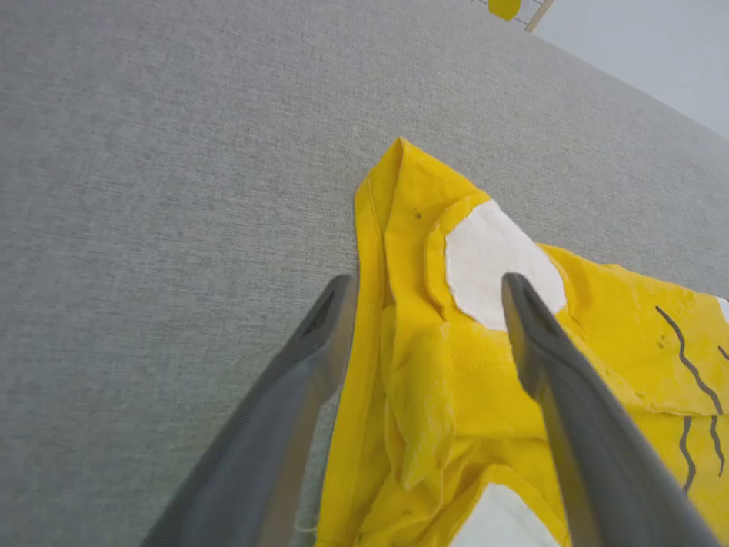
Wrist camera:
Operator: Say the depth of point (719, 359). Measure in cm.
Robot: 21.2cm
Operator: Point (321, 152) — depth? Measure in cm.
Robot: 18.7cm
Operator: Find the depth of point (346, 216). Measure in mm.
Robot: 178mm
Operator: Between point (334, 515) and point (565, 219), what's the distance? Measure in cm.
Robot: 20.3cm
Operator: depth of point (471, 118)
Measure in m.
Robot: 0.233m
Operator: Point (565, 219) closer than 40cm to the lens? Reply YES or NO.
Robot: YES
